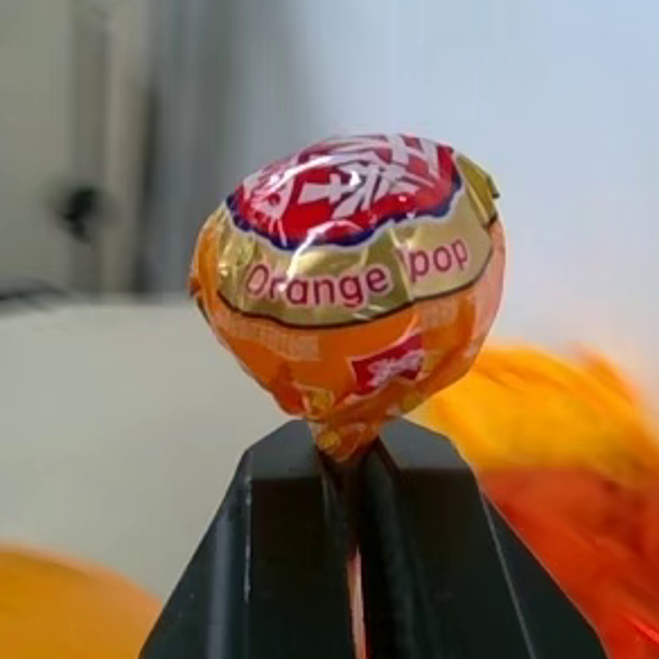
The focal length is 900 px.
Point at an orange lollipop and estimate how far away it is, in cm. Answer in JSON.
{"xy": [348, 260], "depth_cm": 7.4}
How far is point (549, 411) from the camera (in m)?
0.666
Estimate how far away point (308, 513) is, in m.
0.074
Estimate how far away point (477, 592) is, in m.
0.067
